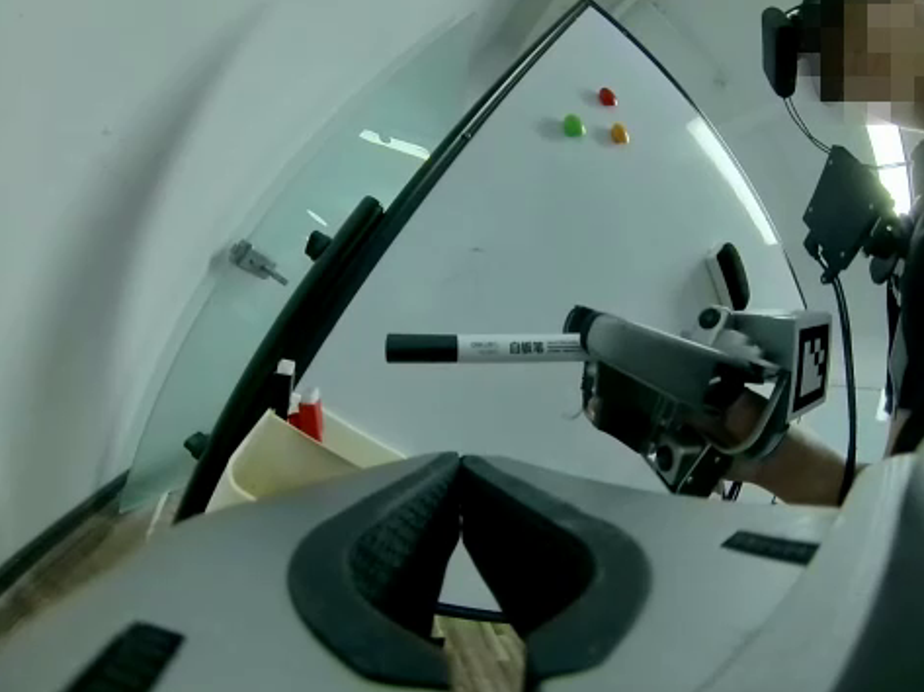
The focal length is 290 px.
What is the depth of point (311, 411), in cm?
17.1
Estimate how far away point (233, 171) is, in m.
0.54
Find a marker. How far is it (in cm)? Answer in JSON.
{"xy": [405, 348], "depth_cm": 14.2}
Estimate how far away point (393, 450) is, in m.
0.23
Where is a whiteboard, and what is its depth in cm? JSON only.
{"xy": [538, 223], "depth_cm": 28.3}
